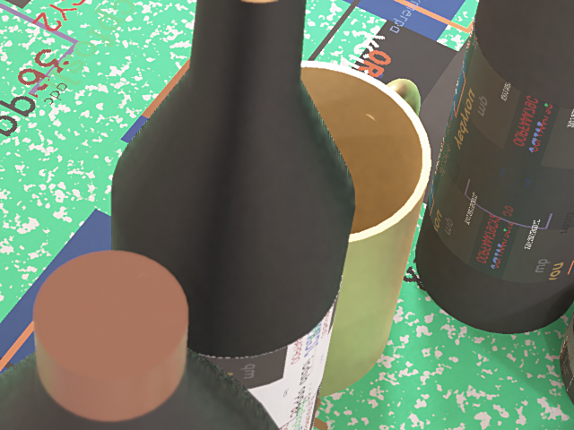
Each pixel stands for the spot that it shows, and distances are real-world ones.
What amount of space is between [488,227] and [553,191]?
0.125ft

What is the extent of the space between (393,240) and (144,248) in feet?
0.480

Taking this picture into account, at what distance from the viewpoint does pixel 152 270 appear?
0.308 metres

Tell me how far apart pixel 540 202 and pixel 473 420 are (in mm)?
105

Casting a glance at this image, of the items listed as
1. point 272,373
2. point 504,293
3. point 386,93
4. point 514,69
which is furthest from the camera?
point 504,293

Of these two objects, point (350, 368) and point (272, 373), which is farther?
point (350, 368)

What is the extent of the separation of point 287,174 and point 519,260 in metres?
0.219

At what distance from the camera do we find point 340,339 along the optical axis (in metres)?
0.619

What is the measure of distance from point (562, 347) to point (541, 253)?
2.21 inches

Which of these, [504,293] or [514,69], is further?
[504,293]

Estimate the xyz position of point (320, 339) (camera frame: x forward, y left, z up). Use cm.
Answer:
(50.8, -1.1, -4.1)

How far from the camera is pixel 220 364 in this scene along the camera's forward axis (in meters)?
0.489

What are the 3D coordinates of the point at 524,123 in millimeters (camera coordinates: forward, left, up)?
(575, -88, 34)

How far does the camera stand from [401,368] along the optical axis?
666 mm

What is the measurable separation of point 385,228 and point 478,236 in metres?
0.079

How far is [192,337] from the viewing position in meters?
0.479

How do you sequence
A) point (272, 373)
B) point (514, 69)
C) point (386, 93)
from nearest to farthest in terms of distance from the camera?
point (272, 373) → point (514, 69) → point (386, 93)

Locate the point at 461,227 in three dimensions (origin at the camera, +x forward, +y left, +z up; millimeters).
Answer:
(640, -72, -5)

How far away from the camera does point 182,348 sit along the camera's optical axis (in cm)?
30.2

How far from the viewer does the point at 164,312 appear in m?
0.302

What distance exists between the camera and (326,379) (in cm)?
64.2

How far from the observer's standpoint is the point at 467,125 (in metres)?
0.604
